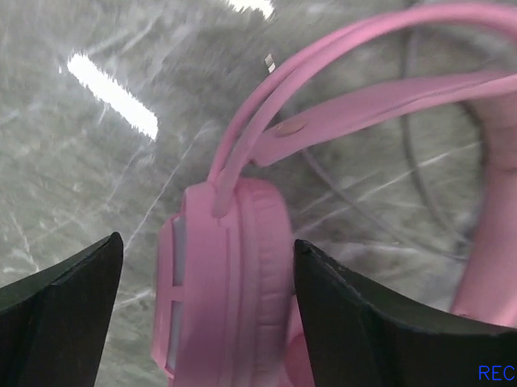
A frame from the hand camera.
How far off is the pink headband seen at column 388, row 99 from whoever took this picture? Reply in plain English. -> The pink headband seen at column 388, row 99 has a depth from the camera of 129 mm.
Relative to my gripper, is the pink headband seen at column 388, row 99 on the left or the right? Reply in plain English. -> With the gripper as reference, the pink headband seen at column 388, row 99 sits to the right.
